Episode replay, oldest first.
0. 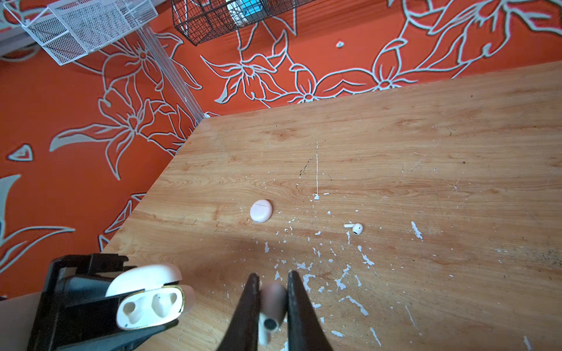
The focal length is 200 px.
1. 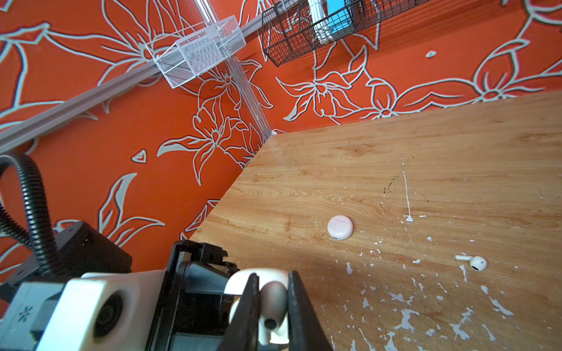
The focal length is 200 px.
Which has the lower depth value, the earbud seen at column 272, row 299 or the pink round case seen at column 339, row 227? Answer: Depth-wise, of the earbud seen at column 272, row 299 and the pink round case seen at column 339, row 227, the nearer is the earbud.
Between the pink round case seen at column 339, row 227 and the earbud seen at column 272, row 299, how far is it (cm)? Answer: The pink round case seen at column 339, row 227 lies at a distance from the earbud seen at column 272, row 299 of about 34.3 cm.
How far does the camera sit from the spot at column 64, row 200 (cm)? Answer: Along the camera's viewing axis, the spot at column 64, row 200 is 44.7 cm out.
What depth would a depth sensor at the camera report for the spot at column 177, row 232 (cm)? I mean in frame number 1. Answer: The estimated depth of the spot at column 177, row 232 from the camera is 64.9 cm.
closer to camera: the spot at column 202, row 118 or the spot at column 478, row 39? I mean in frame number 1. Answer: Between the spot at column 202, row 118 and the spot at column 478, row 39, the one closer to the camera is the spot at column 478, row 39.
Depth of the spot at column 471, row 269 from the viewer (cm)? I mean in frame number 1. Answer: Looking through the camera, the spot at column 471, row 269 is about 27.1 cm away.
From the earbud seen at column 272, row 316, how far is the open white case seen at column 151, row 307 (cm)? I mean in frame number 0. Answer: Going straight from the earbud seen at column 272, row 316 to the open white case seen at column 151, row 307 covers 13.0 cm.
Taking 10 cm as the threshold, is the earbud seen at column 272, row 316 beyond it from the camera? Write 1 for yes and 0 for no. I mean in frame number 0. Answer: 0
